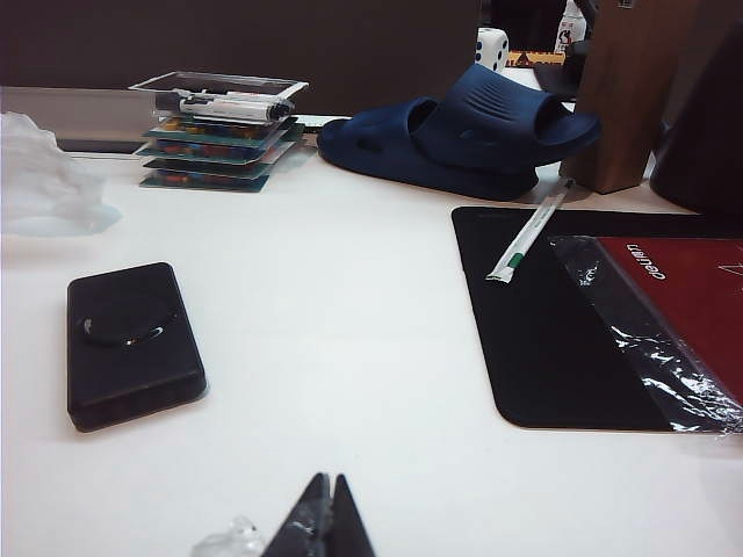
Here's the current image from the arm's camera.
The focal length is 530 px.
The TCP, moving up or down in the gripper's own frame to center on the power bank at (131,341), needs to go 11.6 centimetres down.
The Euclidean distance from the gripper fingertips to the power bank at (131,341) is 25.9 centimetres.
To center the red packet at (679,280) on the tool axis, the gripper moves 24.0 centimetres to the right and 13.9 centimetres down.
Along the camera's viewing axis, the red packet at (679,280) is 41.8 centimetres out.
